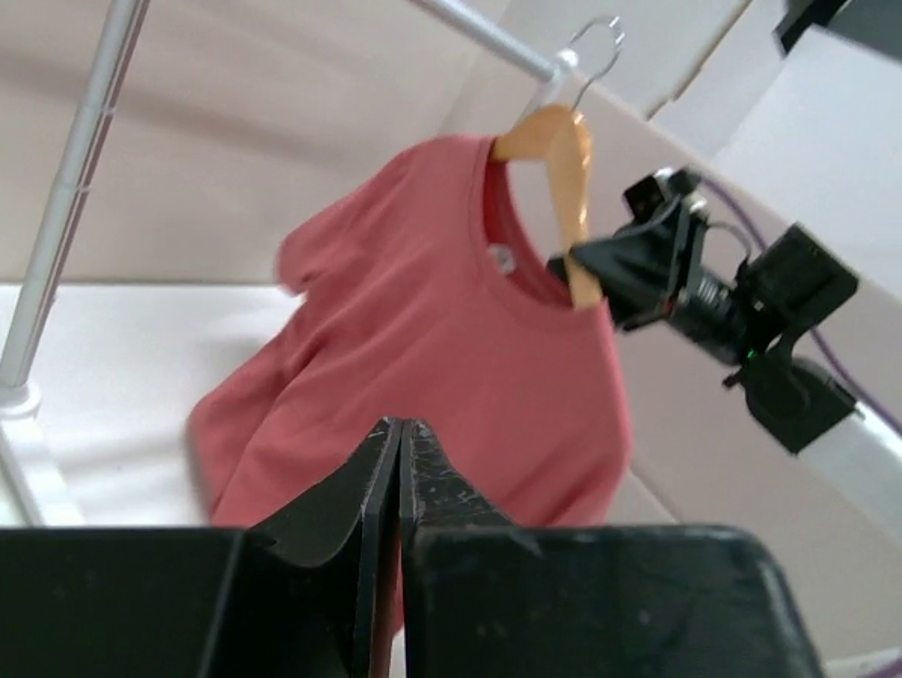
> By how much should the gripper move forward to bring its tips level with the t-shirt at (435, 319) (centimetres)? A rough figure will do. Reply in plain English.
The gripper's remaining advance to be level with the t-shirt at (435, 319) is 27 cm.
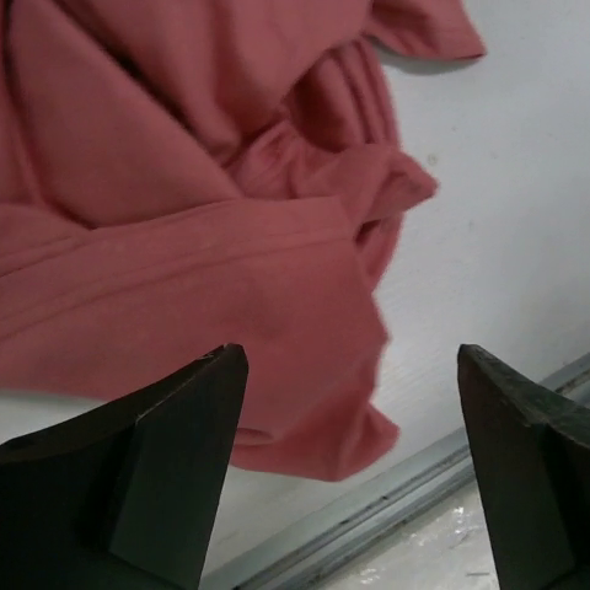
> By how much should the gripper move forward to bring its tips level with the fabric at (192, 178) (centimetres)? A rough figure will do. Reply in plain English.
The gripper's remaining advance to be level with the fabric at (192, 178) is 7 cm.
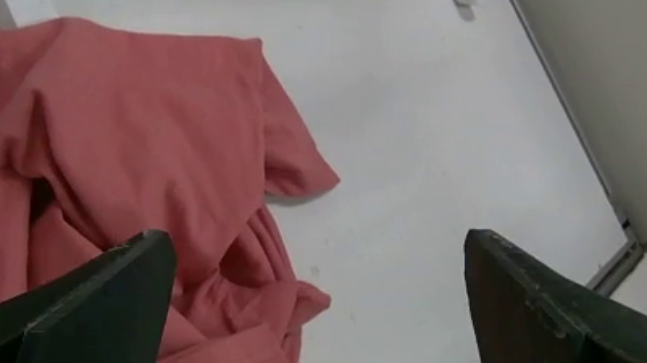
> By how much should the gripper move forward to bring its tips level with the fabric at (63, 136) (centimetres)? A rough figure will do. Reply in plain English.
The gripper's remaining advance to be level with the fabric at (63, 136) is 13 cm.
